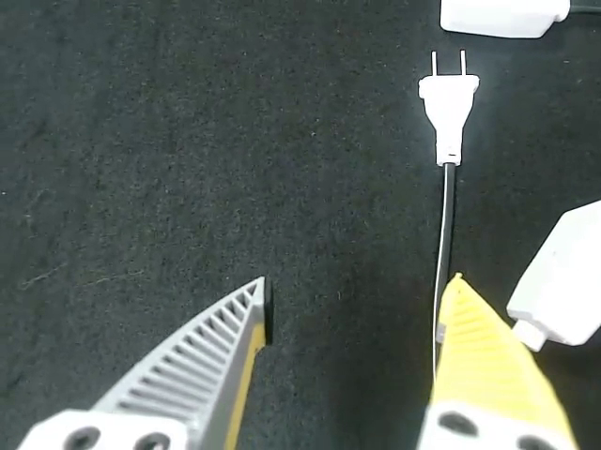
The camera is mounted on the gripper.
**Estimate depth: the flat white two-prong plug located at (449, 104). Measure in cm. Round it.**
19 cm

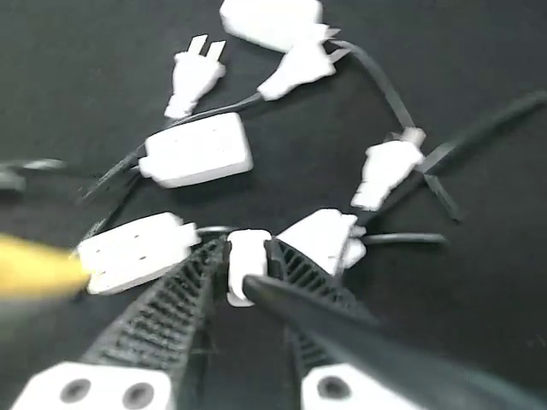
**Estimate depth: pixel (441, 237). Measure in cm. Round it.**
20 cm

